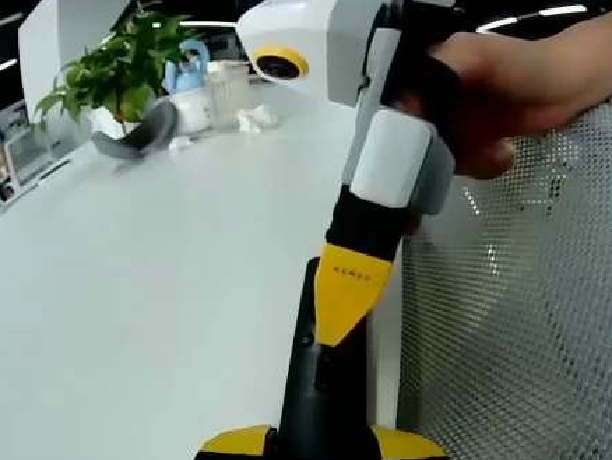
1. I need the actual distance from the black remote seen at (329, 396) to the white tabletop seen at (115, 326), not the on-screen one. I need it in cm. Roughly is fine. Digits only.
16
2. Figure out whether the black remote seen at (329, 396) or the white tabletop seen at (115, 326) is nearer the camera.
black remote
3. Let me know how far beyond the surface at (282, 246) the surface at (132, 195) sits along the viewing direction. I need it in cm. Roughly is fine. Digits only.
12
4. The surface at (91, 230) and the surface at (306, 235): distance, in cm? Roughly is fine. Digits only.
27
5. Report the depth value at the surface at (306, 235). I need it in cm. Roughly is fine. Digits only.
24
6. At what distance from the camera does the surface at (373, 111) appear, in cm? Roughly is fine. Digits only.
9
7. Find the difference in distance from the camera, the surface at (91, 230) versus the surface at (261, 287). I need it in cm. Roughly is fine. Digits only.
10
